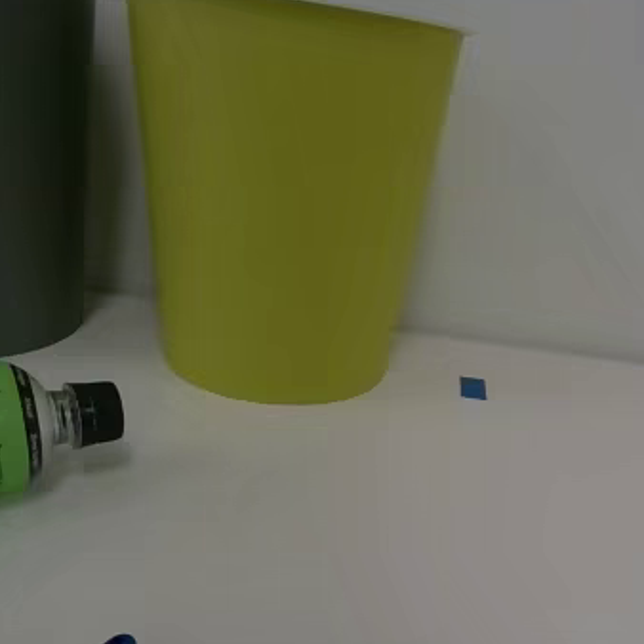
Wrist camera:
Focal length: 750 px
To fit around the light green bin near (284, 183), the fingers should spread 16.9 cm.
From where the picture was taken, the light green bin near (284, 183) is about 40.6 cm away.
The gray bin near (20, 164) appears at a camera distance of 43.7 cm.
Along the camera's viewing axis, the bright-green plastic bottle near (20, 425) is 32.5 cm out.
